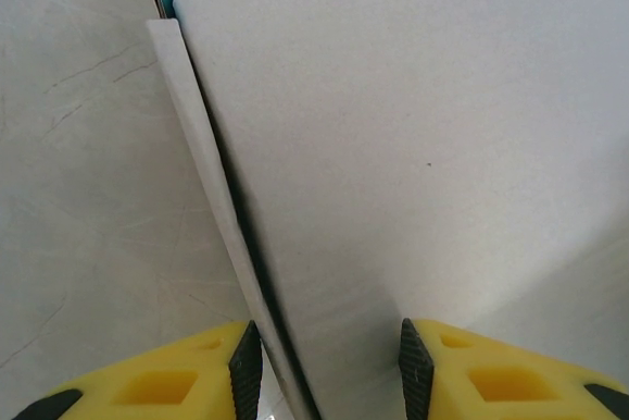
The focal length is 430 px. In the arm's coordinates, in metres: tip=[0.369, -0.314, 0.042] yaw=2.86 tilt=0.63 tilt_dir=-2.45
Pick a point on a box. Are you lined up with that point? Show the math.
Box: at (432, 126)
Going straight down, the gripper lands at: (329, 343)
Error right in the image ≈ 0.026 m
Error up in the image ≈ 0.049 m
Image right, in the arm's axes = (cos(yaw), sin(yaw)) = (cos(2.86), sin(2.86)) = (-0.961, 0.278)
Image up, in the arm's axes = (-sin(yaw), cos(yaw)) = (-0.278, -0.961)
Move = error right · image right + error up · image up = 0.026 · (-0.961, 0.278) + 0.049 · (-0.278, -0.961) = (-0.039, -0.040) m
New position = tip + move = (0.369, -0.314) + (-0.039, -0.040) = (0.330, -0.354) m
Distance to move = √((-0.039)² + (-0.040)²) = 0.056 m
Lined up (within 0.02 m)? 0.056 ≥ 0.02, so no
